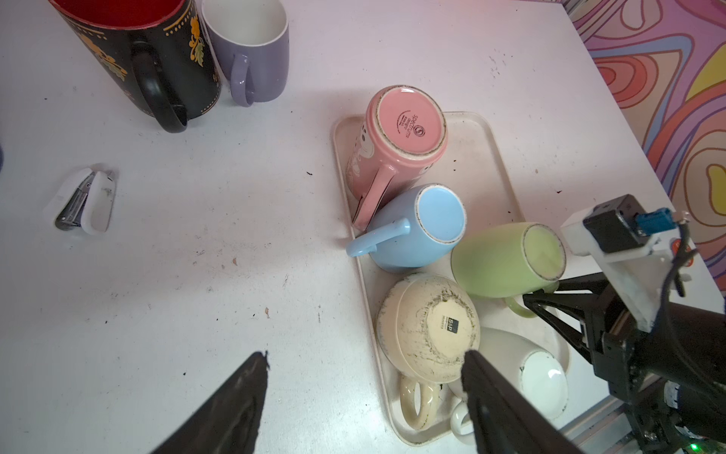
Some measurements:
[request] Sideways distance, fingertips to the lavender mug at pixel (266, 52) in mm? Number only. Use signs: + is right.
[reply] -103
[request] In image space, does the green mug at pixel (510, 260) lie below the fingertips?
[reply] no
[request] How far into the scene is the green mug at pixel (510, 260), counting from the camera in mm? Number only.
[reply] 251
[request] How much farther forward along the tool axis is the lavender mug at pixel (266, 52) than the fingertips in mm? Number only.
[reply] 262
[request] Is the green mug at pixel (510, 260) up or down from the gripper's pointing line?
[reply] down
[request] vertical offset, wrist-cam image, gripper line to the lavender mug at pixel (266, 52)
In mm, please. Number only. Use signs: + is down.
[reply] -119
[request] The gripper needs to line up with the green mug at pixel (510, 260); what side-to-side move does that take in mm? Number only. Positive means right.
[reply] 146
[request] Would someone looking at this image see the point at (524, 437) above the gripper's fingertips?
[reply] no
